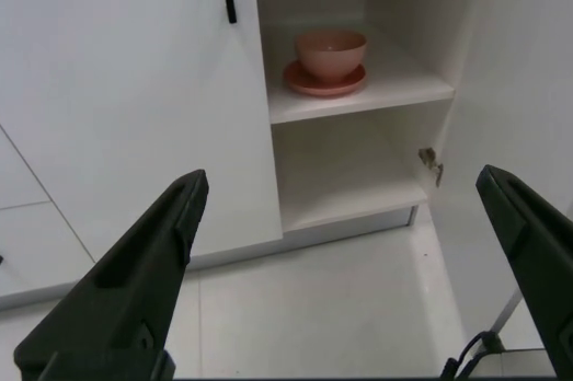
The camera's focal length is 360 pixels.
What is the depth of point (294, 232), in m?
0.857
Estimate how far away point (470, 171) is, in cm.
70.0
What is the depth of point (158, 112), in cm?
55.1
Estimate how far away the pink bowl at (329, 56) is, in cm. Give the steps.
Physical span ≈ 12.3 cm
Opposite edges: (298, 56), (363, 56)
Apparent span = 363 - 298 = 65 px
Distance from the camera = focal length · physical span / apparent span = 360 · 12.3 / 65 = 68.1 cm
